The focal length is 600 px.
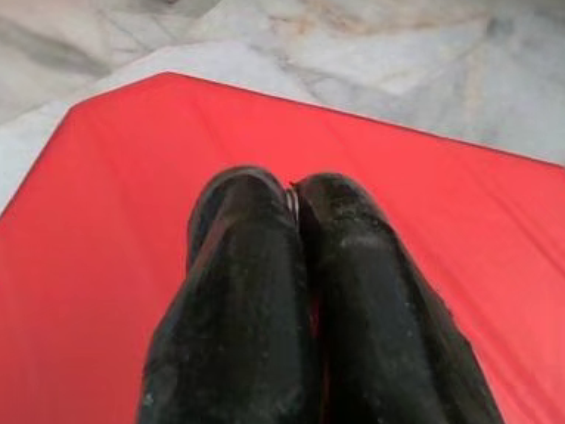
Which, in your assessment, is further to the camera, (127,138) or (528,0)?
(528,0)

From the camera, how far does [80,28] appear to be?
2.895 ft

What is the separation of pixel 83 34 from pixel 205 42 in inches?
7.46

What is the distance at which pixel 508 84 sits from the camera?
0.882 metres

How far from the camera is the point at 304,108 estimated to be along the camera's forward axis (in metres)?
0.283

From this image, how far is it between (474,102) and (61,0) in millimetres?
661

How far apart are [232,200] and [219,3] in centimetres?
91.9

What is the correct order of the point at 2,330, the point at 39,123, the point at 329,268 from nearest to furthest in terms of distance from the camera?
the point at 329,268 → the point at 2,330 → the point at 39,123

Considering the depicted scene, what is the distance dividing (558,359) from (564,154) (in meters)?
0.677

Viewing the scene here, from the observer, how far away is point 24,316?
0.721 feet

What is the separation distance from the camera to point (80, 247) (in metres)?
0.236

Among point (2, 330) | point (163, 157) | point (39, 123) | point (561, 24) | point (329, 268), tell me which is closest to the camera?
point (329, 268)

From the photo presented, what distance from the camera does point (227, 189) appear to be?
8.5 cm

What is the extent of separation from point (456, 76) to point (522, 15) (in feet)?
0.634

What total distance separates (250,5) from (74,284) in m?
0.795

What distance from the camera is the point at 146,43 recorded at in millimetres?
876

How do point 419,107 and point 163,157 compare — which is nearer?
point 163,157

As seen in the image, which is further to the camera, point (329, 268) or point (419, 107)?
point (419, 107)

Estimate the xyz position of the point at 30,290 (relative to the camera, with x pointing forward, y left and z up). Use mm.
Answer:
(225, 98, -30)

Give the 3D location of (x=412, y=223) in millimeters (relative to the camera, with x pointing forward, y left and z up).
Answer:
(252, -54, -5)

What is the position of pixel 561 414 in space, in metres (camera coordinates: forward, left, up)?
(0.215, -0.096, -0.070)

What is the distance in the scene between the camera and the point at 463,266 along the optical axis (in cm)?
24.2

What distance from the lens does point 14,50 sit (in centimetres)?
85.0
